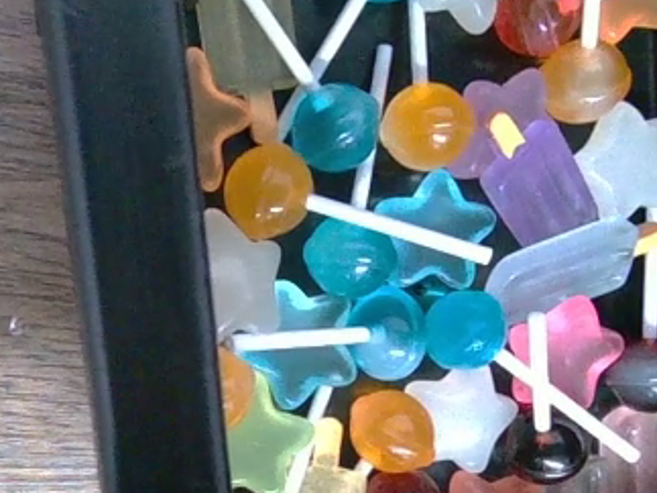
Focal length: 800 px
Question: What's the depth to point [580, 214]?
(a) 0.15 m
(b) 0.43 m
(c) 0.21 m
(d) 0.30 m
Answer: a

Question: What's the range from the camera to point [627, 180]?
(a) 0.04 m
(b) 0.15 m
(c) 0.08 m
(d) 0.02 m
Answer: b

Question: Judging from the image, how far is point [627, 180] from point [422, 182]?
(a) 0.06 m
(b) 0.08 m
(c) 0.04 m
Answer: c

Question: What distance is point [385, 426] from the camera at?
(a) 0.28 m
(b) 0.14 m
Answer: b

